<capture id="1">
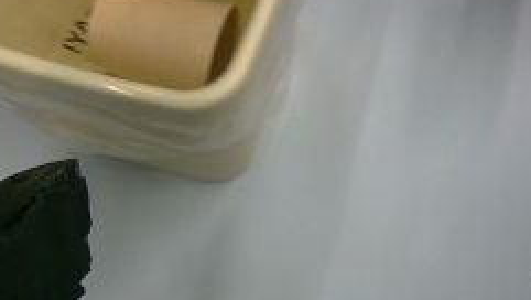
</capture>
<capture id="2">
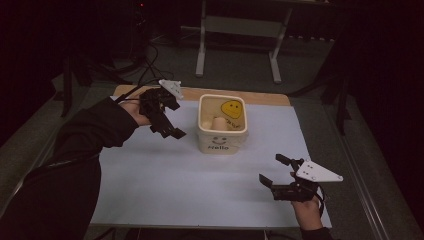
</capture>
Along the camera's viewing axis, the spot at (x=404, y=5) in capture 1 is 0.38 m out.
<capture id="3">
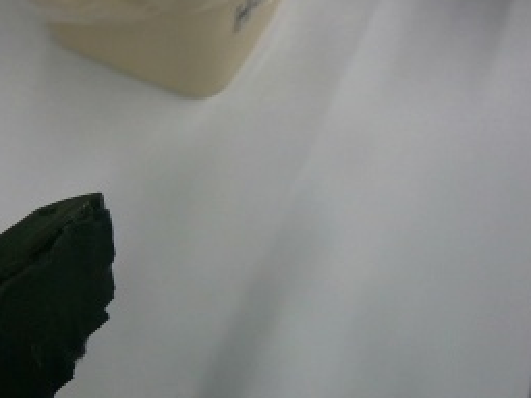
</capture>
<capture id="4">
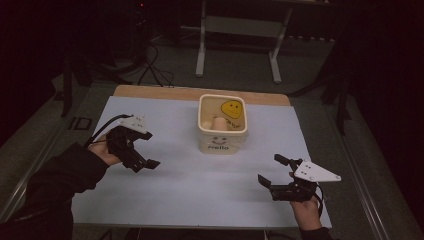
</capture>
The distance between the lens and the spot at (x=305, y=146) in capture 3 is 0.30 m.
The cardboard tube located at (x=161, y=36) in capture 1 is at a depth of 0.29 m.
